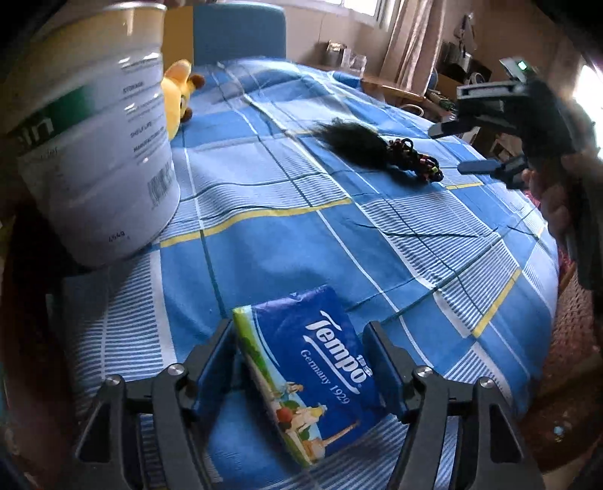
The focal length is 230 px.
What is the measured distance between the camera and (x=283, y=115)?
0.32 m

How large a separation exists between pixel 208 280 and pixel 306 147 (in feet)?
0.67

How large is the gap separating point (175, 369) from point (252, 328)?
3.5cm

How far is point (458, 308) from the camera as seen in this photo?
0.14m

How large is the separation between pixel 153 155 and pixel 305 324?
139mm

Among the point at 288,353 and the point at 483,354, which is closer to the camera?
the point at 288,353

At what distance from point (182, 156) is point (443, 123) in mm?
278

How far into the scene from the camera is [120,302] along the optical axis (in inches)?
4.47

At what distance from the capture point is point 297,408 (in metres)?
0.08

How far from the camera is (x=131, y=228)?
0.411ft

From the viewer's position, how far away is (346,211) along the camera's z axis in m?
0.19

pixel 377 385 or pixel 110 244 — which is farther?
pixel 110 244

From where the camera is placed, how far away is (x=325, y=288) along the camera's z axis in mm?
111

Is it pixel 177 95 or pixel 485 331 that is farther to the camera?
pixel 177 95

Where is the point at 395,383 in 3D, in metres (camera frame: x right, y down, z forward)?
(0.034, 0.043, 0.070)

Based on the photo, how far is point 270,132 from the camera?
0.899 feet

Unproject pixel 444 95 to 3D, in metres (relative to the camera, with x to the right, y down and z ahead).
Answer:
(1.198, -1.386, 1.247)

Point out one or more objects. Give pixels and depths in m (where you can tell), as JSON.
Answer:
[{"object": "blue plaid bed cover", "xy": [340, 233], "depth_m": 0.175}, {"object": "green label", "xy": [68, 112]}, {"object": "blue Tempo tissue pack", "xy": [312, 374], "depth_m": 0.083}]
